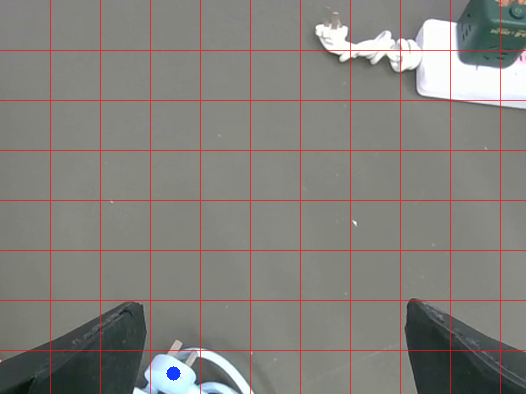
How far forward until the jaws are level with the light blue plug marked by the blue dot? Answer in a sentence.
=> Along the gripper's pointing direction, the light blue plug marked by the blue dot lies ahead of the fingertips by 68 millimeters.
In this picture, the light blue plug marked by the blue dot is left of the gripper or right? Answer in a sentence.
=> To bring the tool in line with the light blue plug marked by the blue dot, nudge it left.
